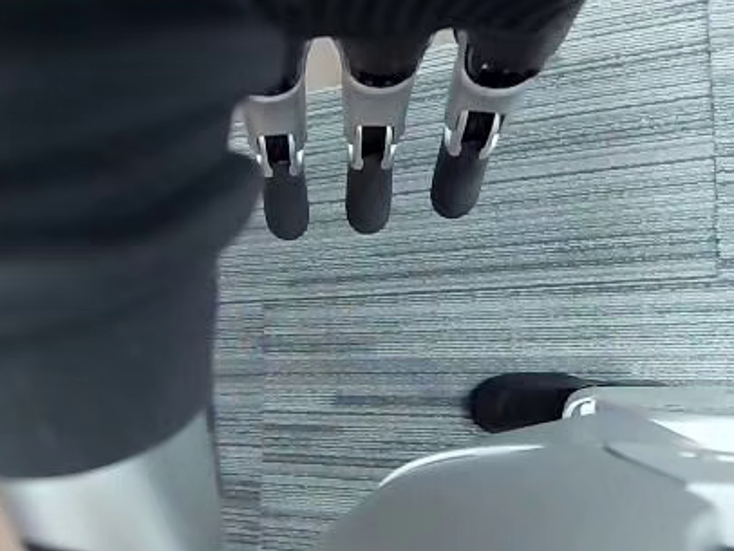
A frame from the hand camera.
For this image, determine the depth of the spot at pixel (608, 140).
About 61.1 centimeters.
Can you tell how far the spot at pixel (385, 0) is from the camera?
About 7.8 centimeters.
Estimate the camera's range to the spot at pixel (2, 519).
About 61.0 centimeters.
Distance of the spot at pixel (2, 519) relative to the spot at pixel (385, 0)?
About 78.1 centimeters.
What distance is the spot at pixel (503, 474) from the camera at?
About 12.1 centimeters.
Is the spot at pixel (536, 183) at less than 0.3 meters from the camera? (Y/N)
N.
